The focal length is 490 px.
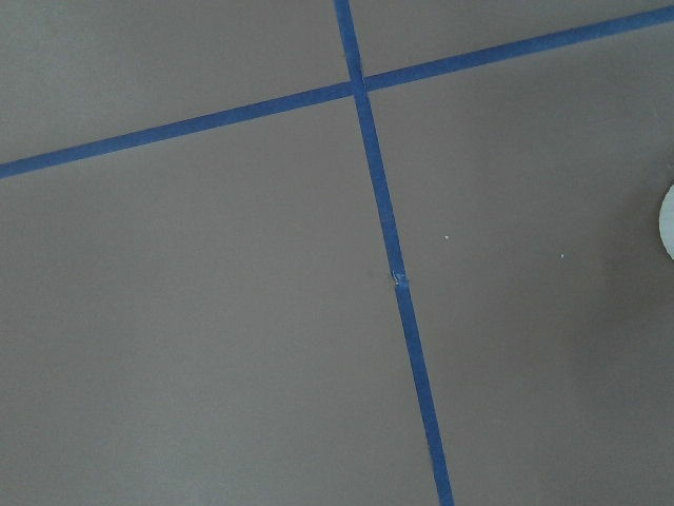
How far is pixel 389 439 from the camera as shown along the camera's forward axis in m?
0.346

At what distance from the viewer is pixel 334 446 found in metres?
0.348

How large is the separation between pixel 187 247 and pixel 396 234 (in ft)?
0.482

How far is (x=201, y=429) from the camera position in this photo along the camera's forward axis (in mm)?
354

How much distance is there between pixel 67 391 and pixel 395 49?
1.106 ft

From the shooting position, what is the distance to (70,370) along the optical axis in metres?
0.357

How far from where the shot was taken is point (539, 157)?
0.328 m

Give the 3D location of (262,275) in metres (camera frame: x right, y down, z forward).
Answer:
(-0.053, 0.014, 0.345)

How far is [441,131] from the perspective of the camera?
0.331 m

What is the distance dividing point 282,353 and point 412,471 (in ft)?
0.406

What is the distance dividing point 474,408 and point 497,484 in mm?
57

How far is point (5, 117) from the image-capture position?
35.0 centimetres

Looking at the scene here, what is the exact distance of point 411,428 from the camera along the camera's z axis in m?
0.344

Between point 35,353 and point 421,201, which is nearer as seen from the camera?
point 421,201

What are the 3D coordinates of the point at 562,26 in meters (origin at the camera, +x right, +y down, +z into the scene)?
(0.148, -0.151, 0.322)

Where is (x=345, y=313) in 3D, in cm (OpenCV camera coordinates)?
(0.6, 4.0, 34.3)

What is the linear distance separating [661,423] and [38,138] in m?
0.479

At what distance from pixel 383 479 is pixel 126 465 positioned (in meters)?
0.188

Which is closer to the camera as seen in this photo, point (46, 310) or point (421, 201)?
point (421, 201)

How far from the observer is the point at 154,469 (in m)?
0.358
